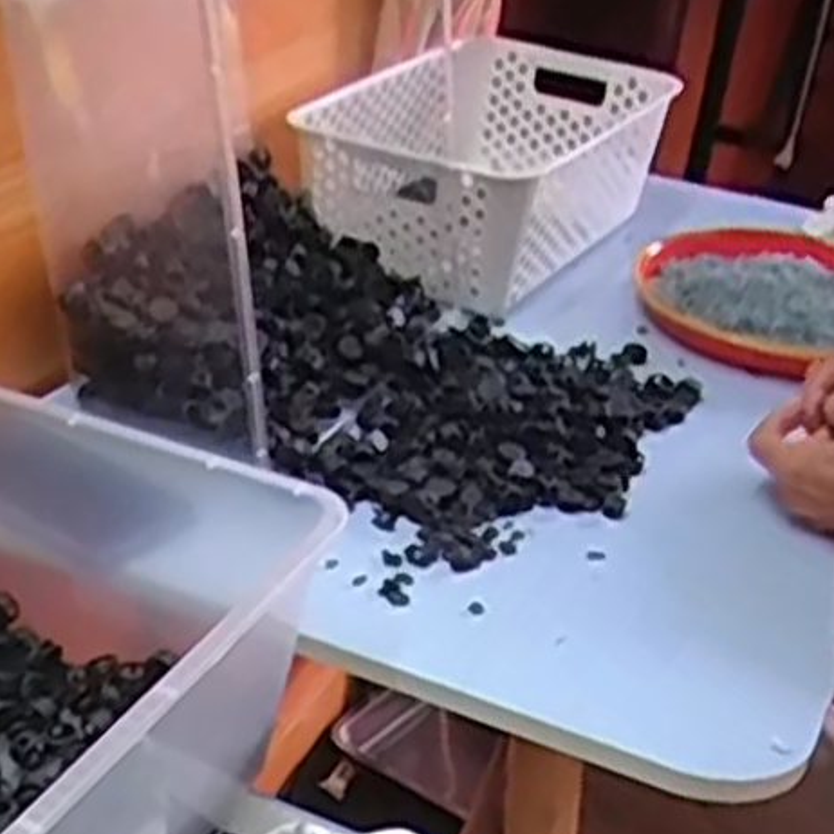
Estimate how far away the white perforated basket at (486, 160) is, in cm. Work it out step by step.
Edges: (287, 123), (664, 123)
True size: about 29.5 cm
Size in the image = 664 - 287 = 377 px
Focal length: about 1330 px
Depth = focal length * true size / size in the image = 1330 * 29.5 / 377 = 104.1 cm
